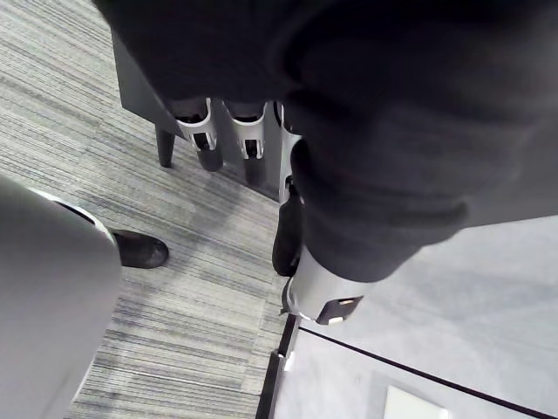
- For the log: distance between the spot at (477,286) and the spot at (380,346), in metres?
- 0.182 metres.
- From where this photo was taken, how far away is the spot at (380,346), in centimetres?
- 44.8 centimetres.
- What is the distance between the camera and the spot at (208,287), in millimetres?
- 640 millimetres.
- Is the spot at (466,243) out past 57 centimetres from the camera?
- No.
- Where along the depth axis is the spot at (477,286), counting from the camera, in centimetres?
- 36.0 centimetres.
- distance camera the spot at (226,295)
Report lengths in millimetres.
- 656 millimetres.
